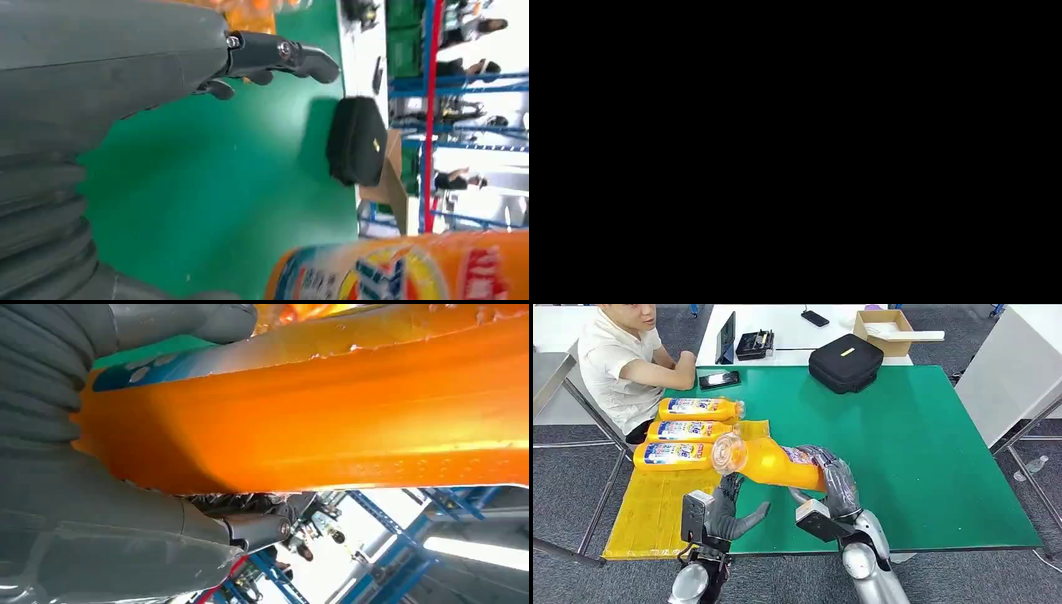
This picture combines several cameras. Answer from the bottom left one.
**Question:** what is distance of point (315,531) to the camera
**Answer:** 417.1 cm

